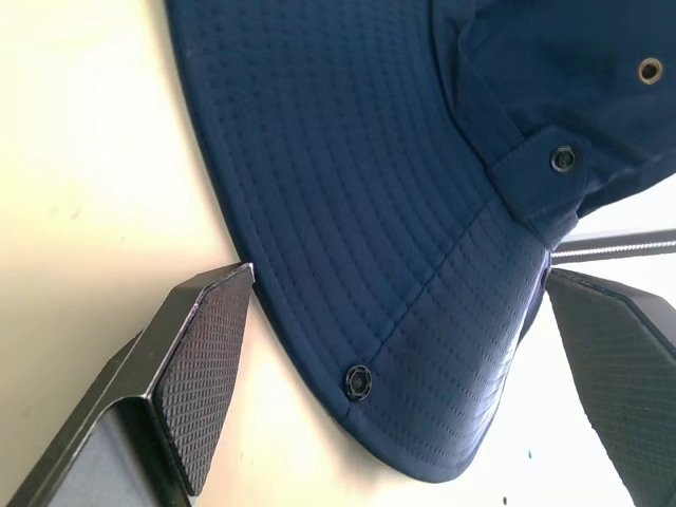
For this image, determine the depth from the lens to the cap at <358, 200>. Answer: From the lens, the cap at <358, 200> is about 13.5 centimetres away.
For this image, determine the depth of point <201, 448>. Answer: From the lens, point <201, 448> is about 6.8 centimetres away.
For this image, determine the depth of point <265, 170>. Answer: From the lens, point <265, 170> is about 11.4 centimetres away.
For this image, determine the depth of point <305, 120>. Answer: From the lens, point <305, 120> is about 12.6 centimetres away.
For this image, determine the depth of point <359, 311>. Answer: From the lens, point <359, 311> is about 12.6 centimetres away.
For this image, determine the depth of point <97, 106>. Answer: From the lens, point <97, 106> is about 9.2 centimetres away.
